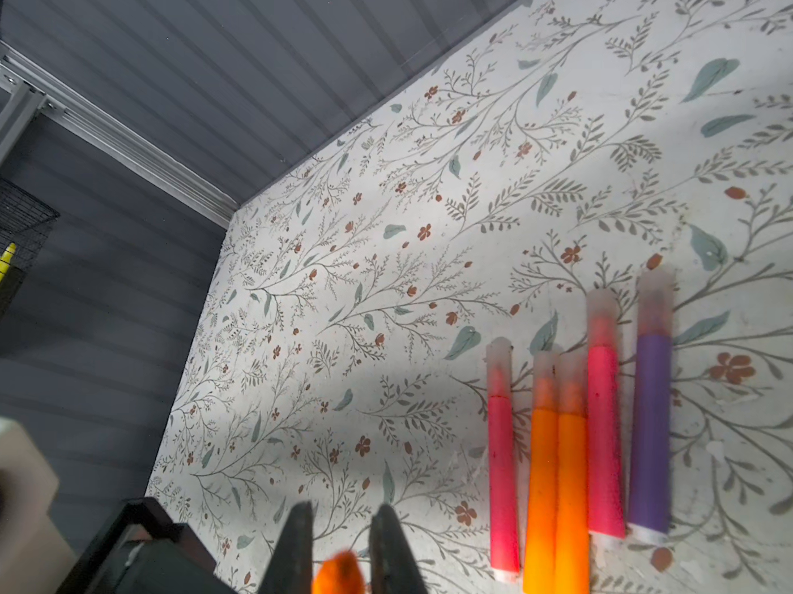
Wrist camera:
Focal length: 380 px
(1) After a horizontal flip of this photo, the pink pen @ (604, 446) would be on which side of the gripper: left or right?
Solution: left
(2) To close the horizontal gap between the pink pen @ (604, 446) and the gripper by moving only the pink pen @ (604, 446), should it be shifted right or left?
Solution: left
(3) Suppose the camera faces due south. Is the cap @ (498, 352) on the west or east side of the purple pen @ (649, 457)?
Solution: east
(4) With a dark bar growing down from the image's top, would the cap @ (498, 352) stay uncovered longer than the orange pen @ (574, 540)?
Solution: no
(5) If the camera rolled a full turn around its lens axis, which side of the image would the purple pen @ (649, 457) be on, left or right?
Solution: right
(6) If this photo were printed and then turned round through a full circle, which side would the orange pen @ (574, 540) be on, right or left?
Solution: right
